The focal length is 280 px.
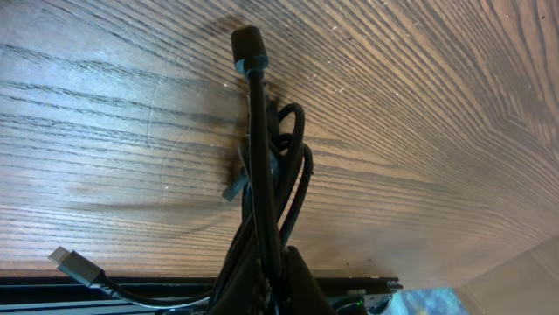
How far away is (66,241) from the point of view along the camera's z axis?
0.19m

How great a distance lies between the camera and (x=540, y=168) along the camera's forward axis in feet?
1.13

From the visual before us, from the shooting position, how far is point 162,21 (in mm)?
116

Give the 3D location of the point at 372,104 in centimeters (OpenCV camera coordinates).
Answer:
(6.0, -3.5, 18.4)

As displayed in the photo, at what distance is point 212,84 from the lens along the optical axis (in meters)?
0.14

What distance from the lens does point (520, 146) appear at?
0.941 ft

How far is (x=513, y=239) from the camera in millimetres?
566

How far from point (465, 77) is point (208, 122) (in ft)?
0.57

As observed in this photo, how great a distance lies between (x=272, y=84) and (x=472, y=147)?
0.703 feet

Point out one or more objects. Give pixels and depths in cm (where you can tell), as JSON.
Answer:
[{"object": "strands", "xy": [291, 162]}, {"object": "black plug", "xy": [246, 45], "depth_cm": 10.8}, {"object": "silvery-tipped plug", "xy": [65, 259], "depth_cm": 16.8}]

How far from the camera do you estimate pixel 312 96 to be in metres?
0.17

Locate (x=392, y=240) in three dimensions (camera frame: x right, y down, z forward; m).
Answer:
(0.148, 0.108, 0.374)

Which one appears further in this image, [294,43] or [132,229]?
[132,229]

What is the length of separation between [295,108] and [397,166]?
0.14m

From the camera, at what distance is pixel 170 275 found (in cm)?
27.0

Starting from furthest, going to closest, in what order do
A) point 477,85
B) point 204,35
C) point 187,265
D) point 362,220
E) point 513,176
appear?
point 513,176
point 362,220
point 187,265
point 477,85
point 204,35

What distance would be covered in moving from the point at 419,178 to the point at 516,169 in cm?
14.9
